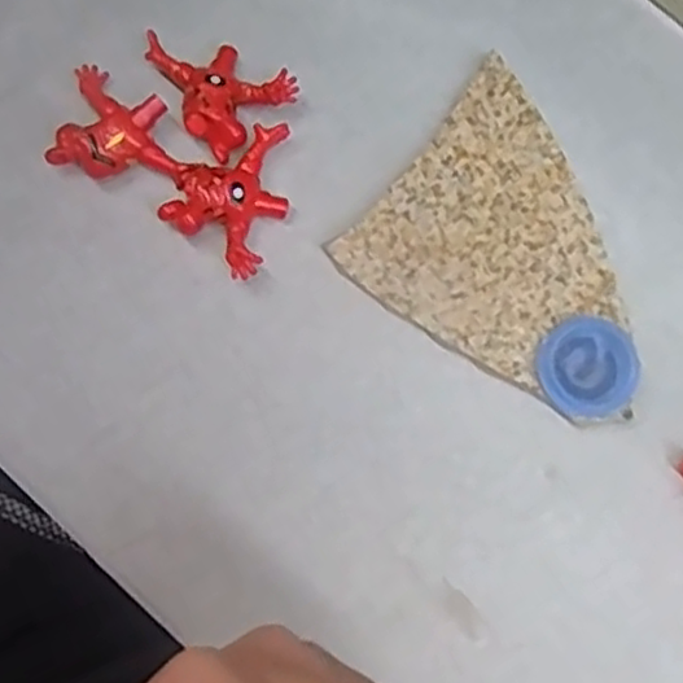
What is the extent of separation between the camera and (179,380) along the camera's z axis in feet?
0.845

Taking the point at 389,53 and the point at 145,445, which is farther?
the point at 389,53

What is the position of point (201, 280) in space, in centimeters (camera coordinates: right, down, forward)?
(-4.3, -1.9, 26.0)

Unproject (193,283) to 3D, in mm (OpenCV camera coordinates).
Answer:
(-46, -18, 261)

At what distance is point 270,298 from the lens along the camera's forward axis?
0.264m

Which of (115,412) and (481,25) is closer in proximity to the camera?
(115,412)

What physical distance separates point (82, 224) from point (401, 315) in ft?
0.337

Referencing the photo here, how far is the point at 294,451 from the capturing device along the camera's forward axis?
25.7 centimetres

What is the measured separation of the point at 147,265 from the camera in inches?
10.28

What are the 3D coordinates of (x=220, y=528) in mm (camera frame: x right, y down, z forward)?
(-35, 54, 253)

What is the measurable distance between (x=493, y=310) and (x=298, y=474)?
7.7cm

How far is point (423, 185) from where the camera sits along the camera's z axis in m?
0.267

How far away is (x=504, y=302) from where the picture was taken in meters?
0.265

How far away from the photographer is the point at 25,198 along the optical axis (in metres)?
0.258

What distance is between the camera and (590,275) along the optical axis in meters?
0.268

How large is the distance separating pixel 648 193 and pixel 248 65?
137 millimetres

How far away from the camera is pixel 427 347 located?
0.266 meters

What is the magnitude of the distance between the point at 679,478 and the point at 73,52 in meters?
0.232

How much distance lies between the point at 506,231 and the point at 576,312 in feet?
0.108

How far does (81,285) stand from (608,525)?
0.175 metres
